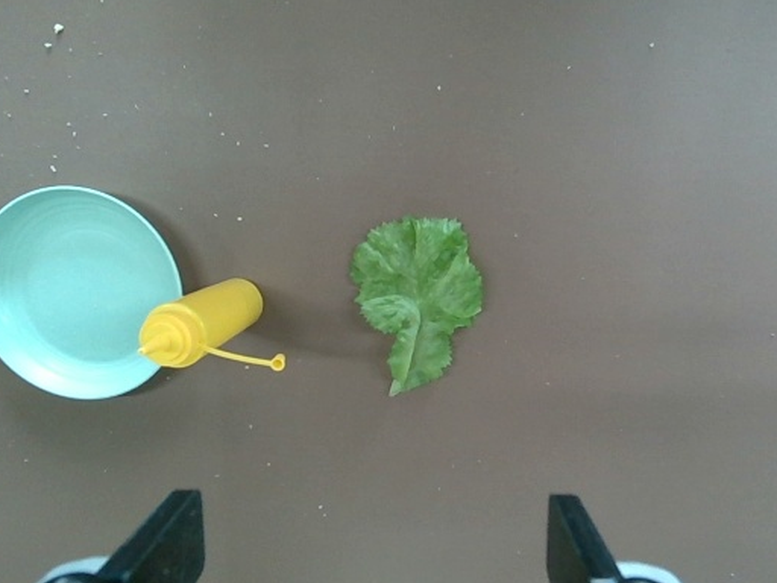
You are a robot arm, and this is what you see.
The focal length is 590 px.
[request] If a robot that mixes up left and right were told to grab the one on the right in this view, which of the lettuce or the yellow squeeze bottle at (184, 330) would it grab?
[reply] The yellow squeeze bottle.
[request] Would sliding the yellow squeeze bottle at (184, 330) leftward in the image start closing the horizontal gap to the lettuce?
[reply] No.
